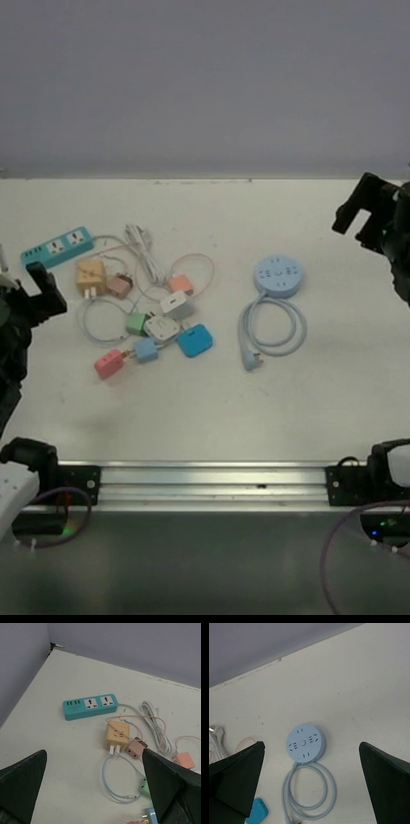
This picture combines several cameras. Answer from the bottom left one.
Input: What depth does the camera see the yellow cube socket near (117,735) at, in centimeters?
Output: 39.3 cm or so.
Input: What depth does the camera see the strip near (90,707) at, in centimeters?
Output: 46.1 cm or so.
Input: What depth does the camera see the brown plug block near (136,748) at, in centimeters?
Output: 41.3 cm or so.
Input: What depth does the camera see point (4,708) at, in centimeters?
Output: 47.0 cm or so.
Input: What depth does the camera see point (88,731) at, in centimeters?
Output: 45.3 cm or so.
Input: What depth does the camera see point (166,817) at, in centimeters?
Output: 9.6 cm or so.
